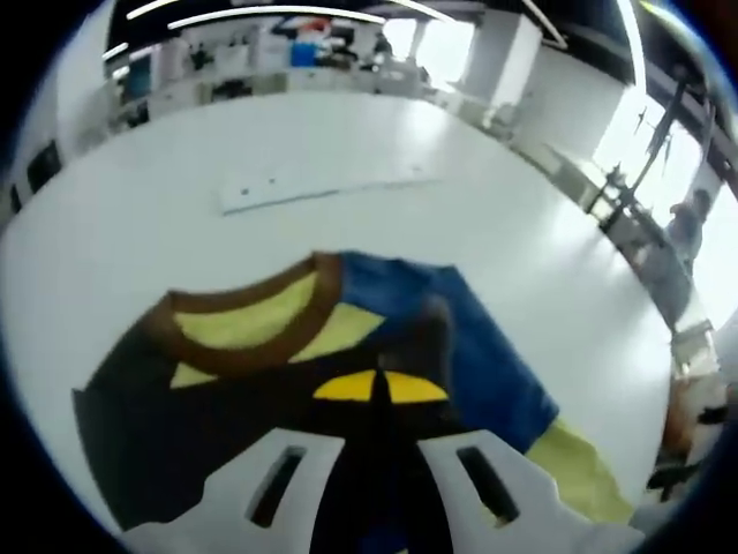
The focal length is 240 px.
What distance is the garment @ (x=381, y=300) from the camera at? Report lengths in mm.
174mm
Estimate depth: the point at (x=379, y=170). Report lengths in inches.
12.2in
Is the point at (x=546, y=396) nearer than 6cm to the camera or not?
no
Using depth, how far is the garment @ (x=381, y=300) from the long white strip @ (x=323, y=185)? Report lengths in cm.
15.9cm
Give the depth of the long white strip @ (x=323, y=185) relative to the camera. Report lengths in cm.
26.0cm
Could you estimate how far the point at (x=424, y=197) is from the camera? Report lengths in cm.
28.7cm
